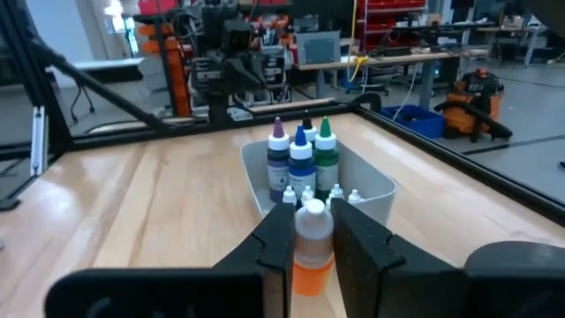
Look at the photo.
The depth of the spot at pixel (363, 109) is 0.750 meters.
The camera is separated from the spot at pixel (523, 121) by 2.963 meters.
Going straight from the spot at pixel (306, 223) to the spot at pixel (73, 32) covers 5.200 meters.
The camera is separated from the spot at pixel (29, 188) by 0.501 meters.
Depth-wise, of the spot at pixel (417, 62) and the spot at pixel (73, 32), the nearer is the spot at pixel (417, 62).
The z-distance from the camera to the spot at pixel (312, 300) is 0.264 meters.
